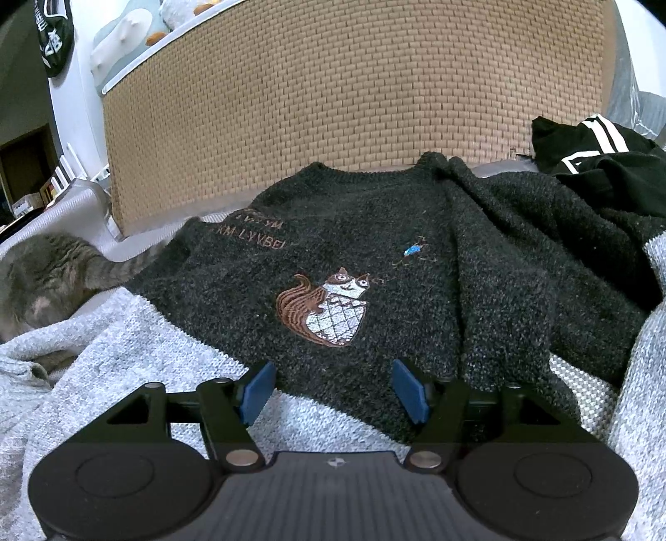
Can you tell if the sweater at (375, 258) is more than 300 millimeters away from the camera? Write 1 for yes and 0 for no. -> 0
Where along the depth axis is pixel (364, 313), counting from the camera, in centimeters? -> Estimated at 18.8 centimeters.
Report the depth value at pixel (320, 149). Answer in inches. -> I'd estimate 17.9 inches.
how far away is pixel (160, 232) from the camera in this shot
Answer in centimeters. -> Pixel (160, 232) sits about 56.2 centimeters away.
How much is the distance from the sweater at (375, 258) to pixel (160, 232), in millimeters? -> About 521 millimeters.
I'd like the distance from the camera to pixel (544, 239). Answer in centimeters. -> Maybe 18.8 centimeters.
